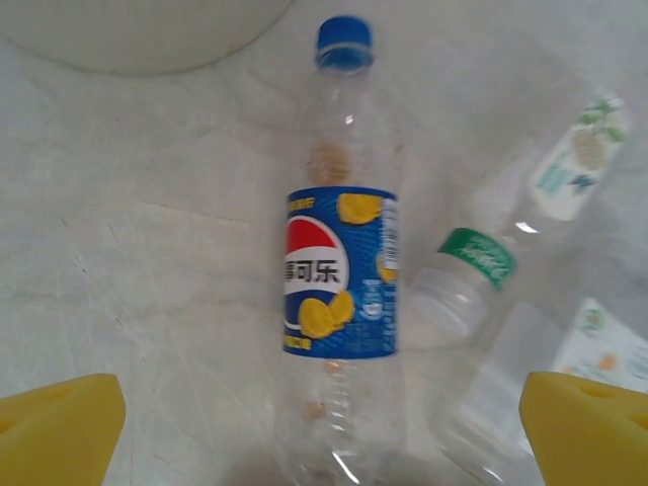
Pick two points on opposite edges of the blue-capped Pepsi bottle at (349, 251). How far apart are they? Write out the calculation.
Real size ~ 5.3 cm
Edge pixels: (286, 251), (397, 251)
Apparent size = 397 - 286 = 111 px
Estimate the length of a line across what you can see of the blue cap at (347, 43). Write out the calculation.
Real size ~ 3.0 cm
Edge pixels: (316, 43), (372, 43)
Apparent size = 372 - 316 = 56 px
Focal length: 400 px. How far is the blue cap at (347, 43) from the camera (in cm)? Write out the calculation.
Distance from the camera = focal length * real size / apparent size = 400 * 3.0 / 56 = 21.4 cm
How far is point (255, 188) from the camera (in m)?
0.231
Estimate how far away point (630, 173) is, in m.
0.289
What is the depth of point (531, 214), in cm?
20.4
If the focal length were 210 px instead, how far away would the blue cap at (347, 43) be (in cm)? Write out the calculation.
Distance from the camera = focal length * real size / apparent size = 210 * 3.0 / 56 = 11.2 cm
